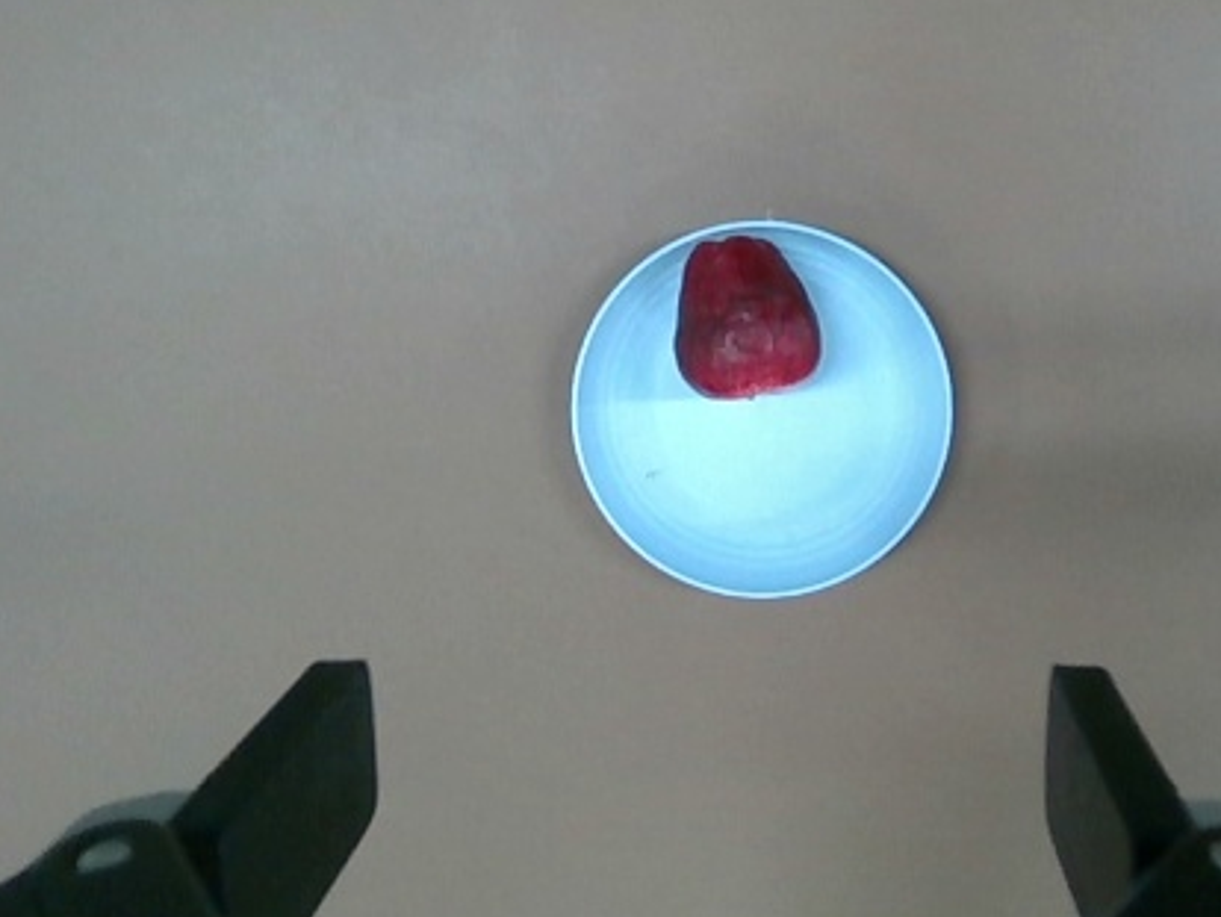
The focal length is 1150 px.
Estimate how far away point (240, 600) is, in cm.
62.9
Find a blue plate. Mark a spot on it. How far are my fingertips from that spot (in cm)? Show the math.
Where the fingertips would meet: pixel (710, 733), depth ~ 16.4 cm
Blue plate: pixel (783, 493), depth ~ 61.7 cm
Ahead = object depth - fingertip depth = 61.7 - 16.4 = 45.3 cm
Right of the fingertips ~ 1.1 cm
Down from the fingertips ~ 4.1 cm
Straight-line distance = sqrt(ahead**2 + right**2 + down**2) = sqrt(45.3**2 + 1.1**2 + 4.1**2) = 45.5 cm
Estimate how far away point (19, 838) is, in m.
0.638
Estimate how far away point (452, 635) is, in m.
0.631
